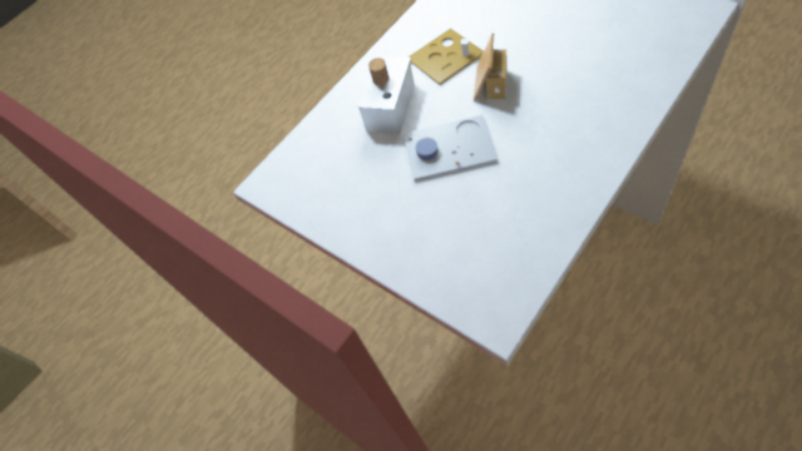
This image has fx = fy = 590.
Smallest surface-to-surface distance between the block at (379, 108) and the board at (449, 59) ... 3 centimeters
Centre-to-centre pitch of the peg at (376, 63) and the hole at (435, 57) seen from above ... 16 centimeters
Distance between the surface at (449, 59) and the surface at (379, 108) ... 24 centimeters
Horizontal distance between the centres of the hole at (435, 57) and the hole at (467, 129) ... 23 centimeters
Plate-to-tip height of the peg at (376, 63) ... 4 centimeters
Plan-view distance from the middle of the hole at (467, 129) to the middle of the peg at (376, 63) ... 20 centimeters
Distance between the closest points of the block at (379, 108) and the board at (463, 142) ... 1 centimeter
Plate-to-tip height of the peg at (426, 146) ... 2 centimeters
